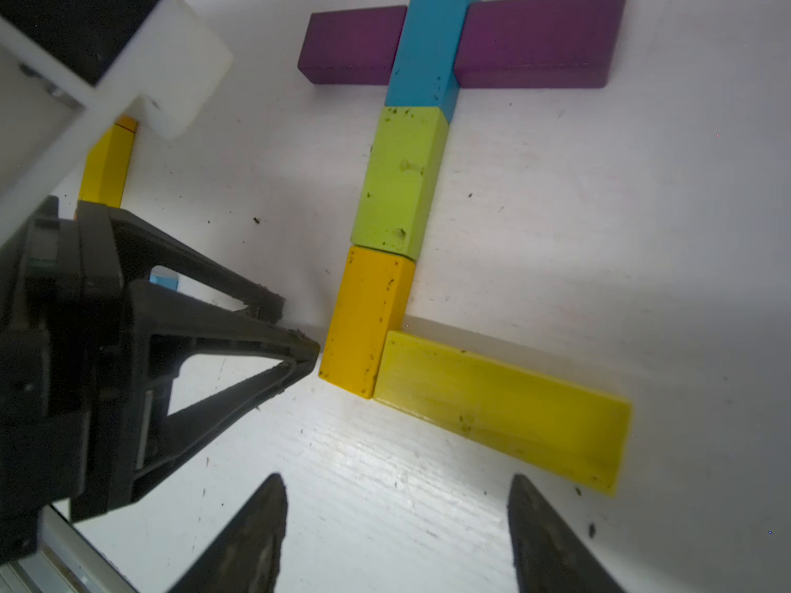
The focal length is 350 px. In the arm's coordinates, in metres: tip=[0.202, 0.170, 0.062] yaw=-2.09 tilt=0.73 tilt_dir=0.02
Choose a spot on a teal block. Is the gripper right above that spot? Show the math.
Teal block: pixel (423, 82)
Spot straight below the gripper: (449, 442)
Error right in the picture: about -0.004 m
Error up in the picture: about 0.145 m
Picture right, in the arm's axes = (cos(yaw), sin(yaw)) = (cos(-2.09), sin(-2.09)) = (-0.496, -0.868)
Picture up, in the arm's axes = (-sin(yaw), cos(yaw)) = (0.868, -0.496)
Move = error right * picture right + error up * picture up = -0.004 * (-0.496, -0.868) + 0.145 * (0.868, -0.496) = (0.128, -0.068) m
Goal = tip + move = (0.202, 0.170) + (0.128, -0.068) = (0.330, 0.102) m
Length of the move = sqrt(0.128^2 + (-0.068)^2) = 0.145 m
Lined up (within 0.02 m)? 0.145 >= 0.02, so no
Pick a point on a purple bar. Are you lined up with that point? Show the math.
Purple bar: pixel (538, 41)
Spot straight below the gripper: (449, 442)
Error right in the picture: about 0.042 m
Error up in the picture: about 0.147 m
Picture right, in the arm's axes = (cos(yaw), sin(yaw)) = (cos(-2.09), sin(-2.09)) = (-0.496, -0.868)
Picture up, in the arm's axes = (-sin(yaw), cos(yaw)) = (0.868, -0.496)
Move = error right * picture right + error up * picture up = 0.042 * (-0.496, -0.868) + 0.147 * (0.868, -0.496) = (0.107, -0.109) m
Goal = tip + move = (0.202, 0.170) + (0.107, -0.109) = (0.309, 0.061) m
Length of the move = sqrt(0.107^2 + (-0.109)^2) = 0.153 m
Lined up (within 0.02 m)? 0.153 >= 0.02, so no
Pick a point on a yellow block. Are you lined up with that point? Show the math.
Yellow block: pixel (552, 423)
Spot straight below the gripper: (449, 442)
Error right in the picture: about 0.040 m
Error up in the picture: about 0.014 m
Picture right, in the arm's axes = (cos(yaw), sin(yaw)) = (cos(-2.09), sin(-2.09)) = (-0.496, -0.868)
Picture up, in the arm's axes = (-sin(yaw), cos(yaw)) = (0.868, -0.496)
Move = error right * picture right + error up * picture up = 0.040 * (-0.496, -0.868) + 0.014 * (0.868, -0.496) = (-0.008, -0.042) m
Goal = tip + move = (0.202, 0.170) + (-0.008, -0.042) = (0.194, 0.128) m
Length of the move = sqrt((-0.008)^2 + (-0.042)^2) = 0.043 m
Lined up (within 0.02 m)? 0.043 >= 0.02, so no
